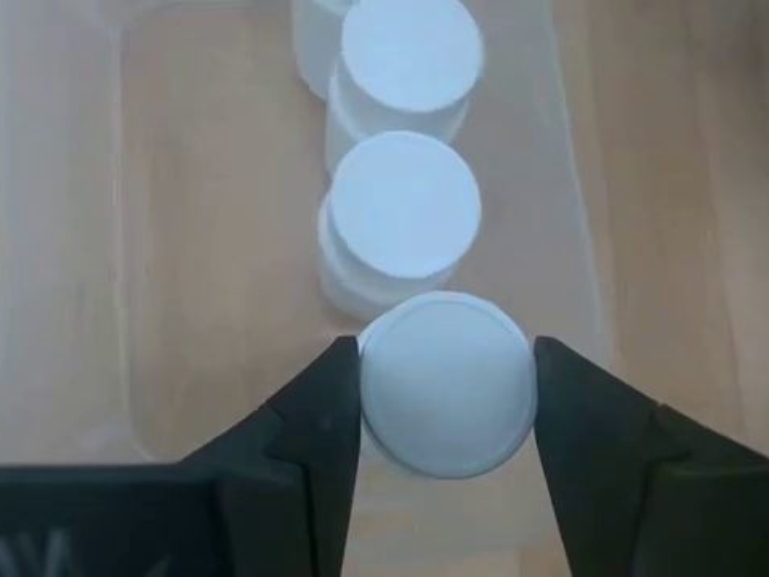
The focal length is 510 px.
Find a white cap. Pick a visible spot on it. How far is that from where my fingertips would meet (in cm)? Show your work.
Where the fingertips would meet: at (434, 376), depth ≈ 10.9 cm
White cap: at (447, 366), depth ≈ 9.4 cm
Forward = object depth − fingertip depth = 9.4 − 10.9 = -1.5 cm
Right of the fingertips ≈ 0.1 cm
Down from the fingertips ≈ -0.4 cm
Distance = √(forward² + right² + down²) = √((-1.5)² + 0.1² + (-0.4)²) = 1.6 cm
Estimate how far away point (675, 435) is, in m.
0.066
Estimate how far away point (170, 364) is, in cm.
17.1
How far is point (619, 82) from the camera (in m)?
0.213
